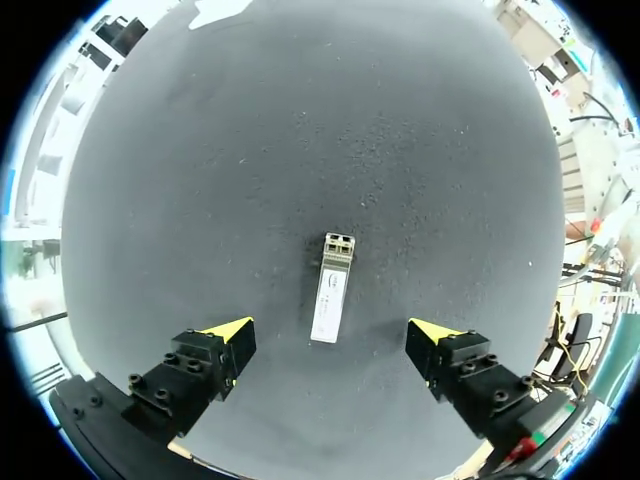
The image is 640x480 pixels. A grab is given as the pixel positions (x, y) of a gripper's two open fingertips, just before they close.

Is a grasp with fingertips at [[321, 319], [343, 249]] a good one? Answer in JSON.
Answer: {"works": false, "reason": "too_narrow"}

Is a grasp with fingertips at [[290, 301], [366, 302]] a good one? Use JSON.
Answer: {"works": true}

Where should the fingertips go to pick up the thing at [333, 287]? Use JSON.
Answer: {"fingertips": [[295, 284], [366, 295]]}

